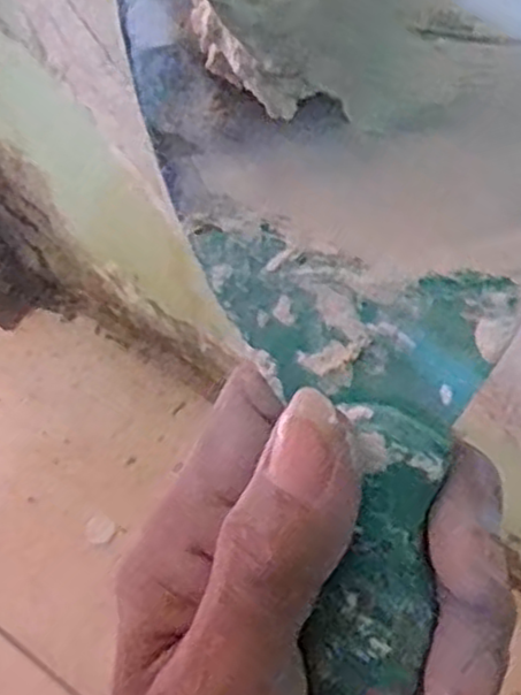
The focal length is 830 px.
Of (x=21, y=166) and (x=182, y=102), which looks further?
(x=21, y=166)

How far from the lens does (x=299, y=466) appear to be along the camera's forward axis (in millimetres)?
153

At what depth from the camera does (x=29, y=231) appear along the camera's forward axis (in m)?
0.81

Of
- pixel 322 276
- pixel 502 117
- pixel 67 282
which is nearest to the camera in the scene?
pixel 502 117

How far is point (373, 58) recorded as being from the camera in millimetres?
144

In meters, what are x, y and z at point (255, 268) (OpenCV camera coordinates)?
(-0.001, -0.016, 0.166)

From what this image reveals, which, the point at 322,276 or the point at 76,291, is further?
the point at 76,291

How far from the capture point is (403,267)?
0.506 ft

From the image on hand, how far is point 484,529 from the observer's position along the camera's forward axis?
0.517 ft

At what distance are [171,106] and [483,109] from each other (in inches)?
2.37

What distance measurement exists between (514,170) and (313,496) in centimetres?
6.7

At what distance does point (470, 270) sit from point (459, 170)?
0.02 meters

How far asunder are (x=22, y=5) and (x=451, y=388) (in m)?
0.46

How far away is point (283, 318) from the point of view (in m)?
0.17

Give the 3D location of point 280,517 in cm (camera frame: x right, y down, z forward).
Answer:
(0.4, 3.1, 15.0)

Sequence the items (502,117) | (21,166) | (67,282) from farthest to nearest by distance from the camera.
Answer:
1. (67,282)
2. (21,166)
3. (502,117)

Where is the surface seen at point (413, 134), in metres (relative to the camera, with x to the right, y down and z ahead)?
(0.027, -0.038, 0.147)

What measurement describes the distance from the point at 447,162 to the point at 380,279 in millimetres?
25

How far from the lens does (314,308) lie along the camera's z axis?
163 millimetres

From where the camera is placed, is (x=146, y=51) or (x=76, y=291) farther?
(x=76, y=291)

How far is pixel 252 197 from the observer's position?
162 millimetres

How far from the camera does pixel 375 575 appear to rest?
16.2cm

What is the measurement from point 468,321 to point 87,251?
0.69 meters
